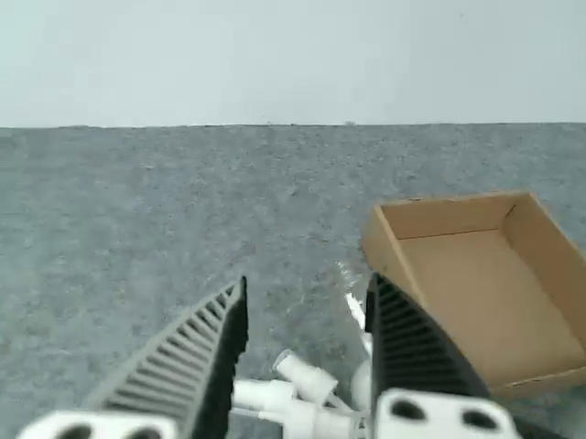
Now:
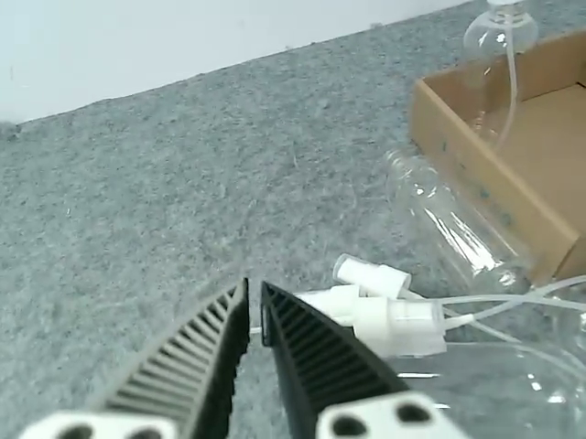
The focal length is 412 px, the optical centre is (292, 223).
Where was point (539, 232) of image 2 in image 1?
hidden
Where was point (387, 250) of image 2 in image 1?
[322, 349]
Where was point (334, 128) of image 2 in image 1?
[296, 217]
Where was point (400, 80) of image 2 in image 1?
[360, 184]
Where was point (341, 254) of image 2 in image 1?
[285, 348]
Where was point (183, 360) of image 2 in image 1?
on the gripper
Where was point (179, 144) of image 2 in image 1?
[150, 196]
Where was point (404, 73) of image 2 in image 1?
[364, 179]
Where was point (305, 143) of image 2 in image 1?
[268, 225]
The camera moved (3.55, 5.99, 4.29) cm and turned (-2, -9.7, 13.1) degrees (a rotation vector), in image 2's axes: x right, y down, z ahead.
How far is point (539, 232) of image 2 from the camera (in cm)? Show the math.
Same point in image 1: hidden, so can't triangulate
Estimated depth: about 24.3 cm
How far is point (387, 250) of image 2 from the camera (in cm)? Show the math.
Same point in image 1: (322, 349)
Lens distortion: small
With the camera's turn undone = (322, 349) rotated by (2, 9.7, -13.1) degrees = (420, 319)
Shift in y = 319 - 250 = 69 px
Pixels from centre = 319 - 223 = 96 px
Depth = (focal length * move down - pixels from centre * move ahead) / shift = (412 * 5.99 - 96 * 4.29) / 69 = (2467.88 - 411.84) / 69 = 2056.04 / 69 = 29.8 cm
